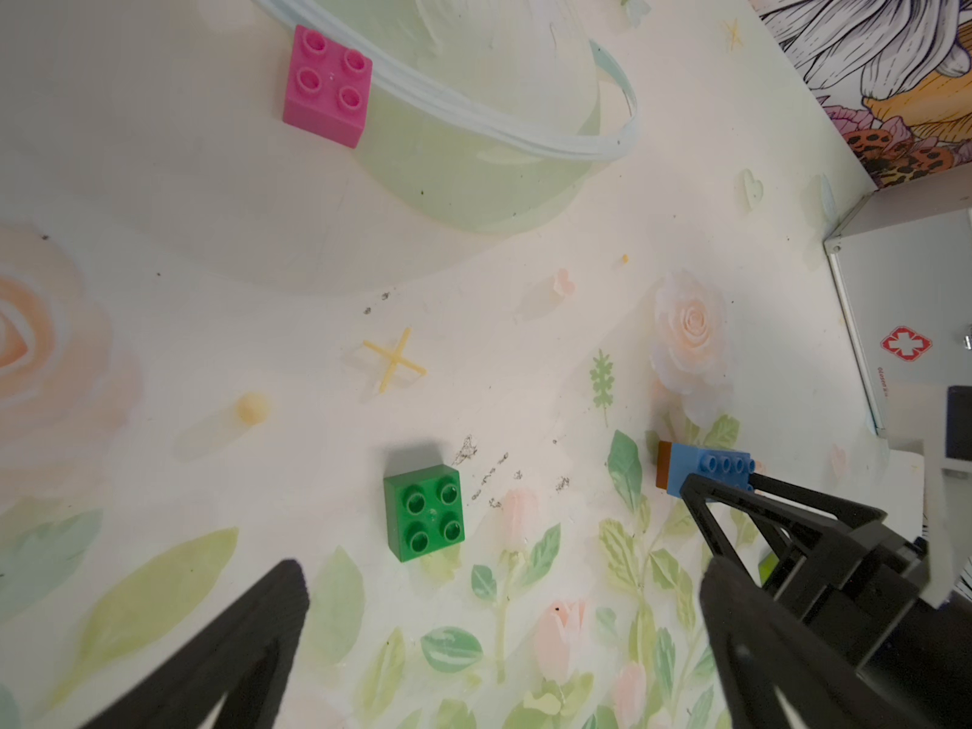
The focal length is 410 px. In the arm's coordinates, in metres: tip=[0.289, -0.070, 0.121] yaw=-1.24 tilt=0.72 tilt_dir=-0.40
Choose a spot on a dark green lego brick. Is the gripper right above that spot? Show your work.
Dark green lego brick: pixel (424, 497)
Going straight down, the gripper lands at: (388, 479)
Offset right in the picture ≈ 0.013 m
Offset up in the picture ≈ -0.006 m
Picture right, in the arm's axes = (cos(yaw), sin(yaw)) = (cos(-1.24), sin(-1.24)) = (0.325, -0.946)
Picture up, in the arm's axes = (-sin(yaw), cos(yaw)) = (0.946, 0.325)
Move = offset right × picture right + offset up × picture up = 0.013 × (0.325, -0.946) + (-0.006) × (0.946, 0.325) = (-0.001, -0.014) m
New position = tip + move = (0.289, -0.070) + (-0.001, -0.014) = (0.288, -0.084) m
Distance to move = √((-0.001)² + (-0.014)²) = 0.014 m
Lined up (within 0.02 m)? 0.014 < 0.02, so yes
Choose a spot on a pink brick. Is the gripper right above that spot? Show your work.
Pink brick: pixel (327, 89)
Going straight down, the gripper lands at: (388, 479)
Offset right in the picture ≈ -0.029 m
Offset up in the picture ≈ 0.159 m
Picture right, in the arm's axes = (cos(yaw), sin(yaw)) = (cos(-1.24), sin(-1.24)) = (0.325, -0.946)
Picture up, in the arm's axes = (-sin(yaw), cos(yaw)) = (0.946, 0.325)
Move = offset right × picture right + offset up × picture up = -0.029 × (0.325, -0.946) + 0.159 × (0.946, 0.325) = (0.141, 0.079) m
New position = tip + move = (0.289, -0.070) + (0.141, 0.079) = (0.430, 0.009) m
Distance to move = √(0.141² + 0.079²) = 0.162 m
Lined up (within 0.02 m)? 0.162 ≥ 0.02, so no
